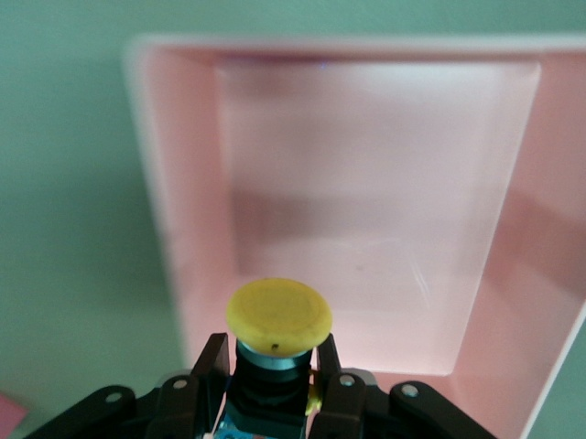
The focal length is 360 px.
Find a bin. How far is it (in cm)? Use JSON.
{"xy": [191, 301], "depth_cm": 23.5}
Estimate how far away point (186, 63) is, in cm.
20.3
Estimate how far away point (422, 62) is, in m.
0.24
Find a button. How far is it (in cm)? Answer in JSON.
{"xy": [277, 322], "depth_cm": 12.9}
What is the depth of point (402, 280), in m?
0.32
